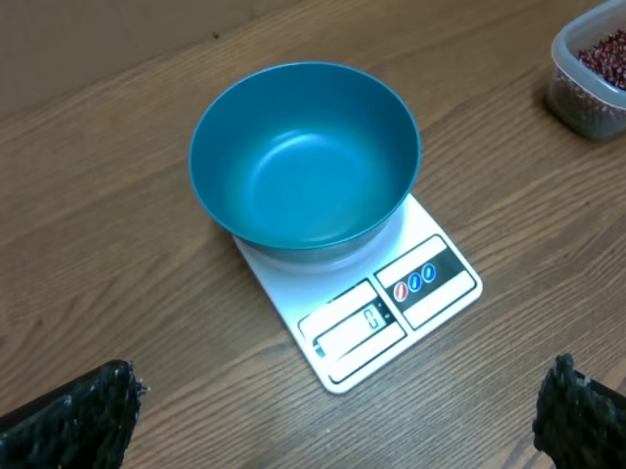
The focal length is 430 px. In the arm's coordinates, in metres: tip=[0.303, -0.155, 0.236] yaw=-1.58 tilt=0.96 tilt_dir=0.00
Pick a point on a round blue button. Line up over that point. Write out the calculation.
Round blue button: pixel (428, 271)
Going straight down, the gripper lands at: (346, 443)
Offset right in the image ≈ 0.068 m
Offset up in the image ≈ 0.128 m
Image right, in the arm's axes = (cos(yaw), sin(yaw)) = (cos(-1.58), sin(-1.58)) = (-0.009, -1.000)
Image up, in the arm's axes = (-sin(yaw), cos(yaw)) = (1.000, -0.009)
Move = offset right × image right + offset up × image up = 0.068 × (-0.009, -1.000) + 0.128 × (1.000, -0.009) = (0.127, -0.069) m
Target = tip + move = (0.303, -0.155) + (0.127, -0.069) = (0.430, -0.224) m
Distance to move = √(0.127² + (-0.069)²) = 0.145 m
Already lined up (within 0.02 m)? 0.145 ≥ 0.02, so no
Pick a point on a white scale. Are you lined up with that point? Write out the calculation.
White scale: pixel (361, 301)
Going straight down, the gripper lands at: (346, 443)
Offset right in the image ≈ 0.012 m
Offset up in the image ≈ 0.101 m
Image right, in the arm's axes = (cos(yaw), sin(yaw)) = (cos(-1.58), sin(-1.58)) = (-0.009, -1.000)
Image up, in the arm's axes = (-sin(yaw), cos(yaw)) = (1.000, -0.009)
Move = offset right × image right + offset up × image up = 0.012 × (-0.009, -1.000) + 0.101 × (1.000, -0.009) = (0.101, -0.013) m
Target = tip + move = (0.303, -0.155) + (0.101, -0.013) = (0.404, -0.168) m
Distance to move = √(0.101² + (-0.013)²) = 0.102 m
Lined up (within 0.02 m)? 0.102 ≥ 0.02, so no
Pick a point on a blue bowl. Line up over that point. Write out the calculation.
Blue bowl: pixel (307, 145)
Going straight down, the gripper lands at: (346, 443)
Offset right in the image ≈ -0.035 m
Offset up in the image ≈ 0.238 m
Image right, in the arm's axes = (cos(yaw), sin(yaw)) = (cos(-1.58), sin(-1.58)) = (-0.009, -1.000)
Image up, in the arm's axes = (-sin(yaw), cos(yaw)) = (1.000, -0.009)
Move = offset right × image right + offset up × image up = -0.035 × (-0.009, -1.000) + 0.238 × (1.000, -0.009) = (0.238, 0.033) m
Target = tip + move = (0.303, -0.155) + (0.238, 0.033) = (0.541, -0.122) m
Distance to move = √(0.238² + 0.033²) = 0.240 m
Already lined up (within 0.02 m)? 0.240 ≥ 0.02, so no
